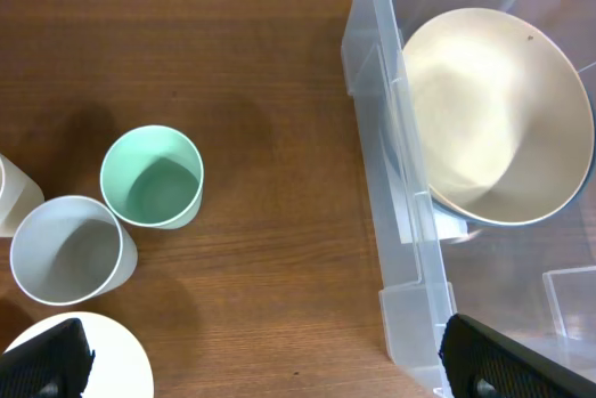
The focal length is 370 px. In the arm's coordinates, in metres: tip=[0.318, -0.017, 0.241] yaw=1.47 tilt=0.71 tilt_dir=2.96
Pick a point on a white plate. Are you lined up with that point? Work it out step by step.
White plate: at (121, 389)
Where the gripper would land if lowered straight down: (249, 311)
Error right in the image ≈ -0.105 m
Error up in the image ≈ -0.063 m
Image right, in the arm's axes = (cos(yaw), sin(yaw)) = (cos(1.47), sin(1.47)) = (0.101, 0.995)
Image up, in the arm's axes = (-sin(yaw), cos(yaw)) = (-0.995, 0.101)
Move = error right × image right + error up × image up = -0.105 × (0.101, 0.995) + (-0.063) × (-0.995, 0.101) = (0.052, -0.111) m
Target = tip + move = (0.318, -0.017) + (0.052, -0.111) = (0.370, -0.128) m
Distance to move = √(0.052² + (-0.111)²) = 0.123 m
Lined up (within 0.02 m)? 0.123 ≥ 0.02, so no
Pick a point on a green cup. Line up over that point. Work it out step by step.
Green cup: at (150, 177)
Where the gripper would land if lowered straight down: (249, 311)
Error right in the image ≈ -0.097 m
Error up in the image ≈ 0.121 m
Image right, in the arm's axes = (cos(yaw), sin(yaw)) = (cos(1.47), sin(1.47)) = (0.101, 0.995)
Image up, in the arm's axes = (-sin(yaw), cos(yaw)) = (-0.995, 0.101)
Move = error right × image right + error up × image up = -0.097 × (0.101, 0.995) + 0.121 × (-0.995, 0.101) = (-0.130, -0.084) m
Target = tip + move = (0.318, -0.017) + (-0.130, -0.084) = (0.188, -0.101) m
Distance to move = √((-0.130)² + (-0.084)²) = 0.155 m
Lined up already (within 0.02 m)? 0.155 ≥ 0.02, so no
